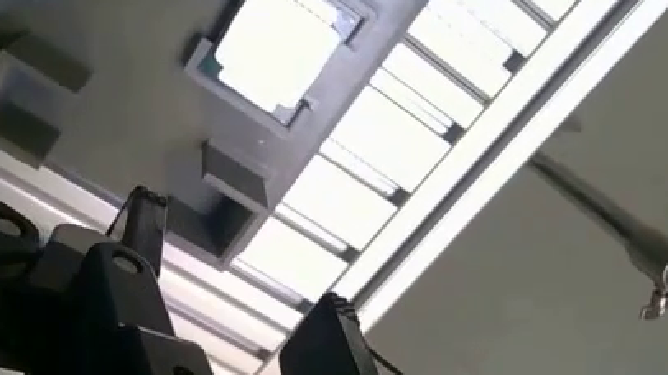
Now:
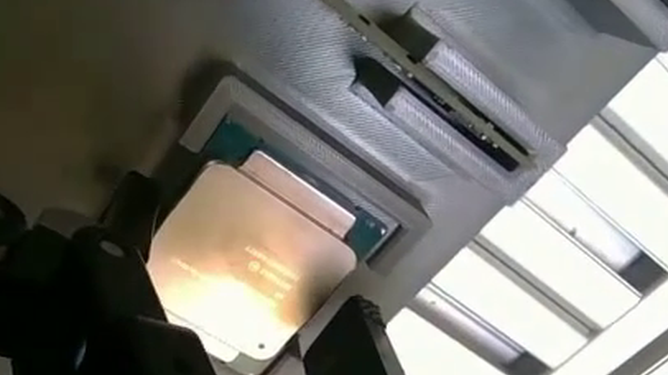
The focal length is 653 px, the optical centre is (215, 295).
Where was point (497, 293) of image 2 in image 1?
[425, 74]
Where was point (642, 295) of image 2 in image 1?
[512, 73]
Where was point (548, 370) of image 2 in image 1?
[463, 130]
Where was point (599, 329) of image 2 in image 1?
[490, 98]
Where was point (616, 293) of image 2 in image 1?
[496, 72]
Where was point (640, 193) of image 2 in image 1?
[501, 4]
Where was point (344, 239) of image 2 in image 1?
[332, 26]
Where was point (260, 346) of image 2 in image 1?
[288, 96]
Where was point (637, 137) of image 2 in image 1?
out of view
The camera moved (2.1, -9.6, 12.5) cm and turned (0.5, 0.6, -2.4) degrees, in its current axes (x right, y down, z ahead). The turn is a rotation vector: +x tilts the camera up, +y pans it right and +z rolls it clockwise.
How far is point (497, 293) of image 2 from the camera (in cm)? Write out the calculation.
Match in image 1: (425, 74)
Lens distortion: small
Corrected for the turn = (425, 74) rotated by (-0.5, -0.6, 2.4) degrees = (426, 90)
Parallax in y = 90 − 293 = -203 px
Pixels from centre = 90 − 295 = -205 px
Depth = (focal length × move down − pixels from centre × move ahead) / parallax = (653 × (-9.6) − (-205) × 12.5) / (-203) = (-6268.8 − (-2562.5)) / (-203) = -3706.3 / (-203) = 18.3 cm
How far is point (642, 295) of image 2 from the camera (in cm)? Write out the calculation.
Match in image 1: (512, 73)
Lens distortion: small
Corrected for the turn = (512, 73) rotated by (-0.5, -0.6, 2.4) degrees = (512, 93)
Parallax in y = 93 − 295 = -202 px
Pixels from centre = 93 − 295 = -202 px
Depth = (focal length × move down − pixels from centre × move ahead) / parallax = (653 × (-9.6) − (-202) × 12.5) / (-202) = (-6268.8 − (-2525)) / (-202) = -3743.8 / (-202) = 18.5 cm
